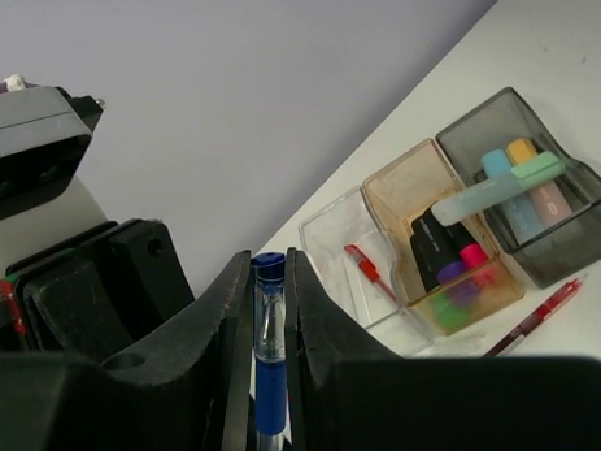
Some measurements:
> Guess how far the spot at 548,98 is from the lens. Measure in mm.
505 mm
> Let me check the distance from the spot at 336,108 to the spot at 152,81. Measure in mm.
233 mm
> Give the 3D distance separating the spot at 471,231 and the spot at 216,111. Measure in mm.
319 mm
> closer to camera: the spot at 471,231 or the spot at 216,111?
the spot at 471,231
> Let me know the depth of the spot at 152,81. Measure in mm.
555 mm
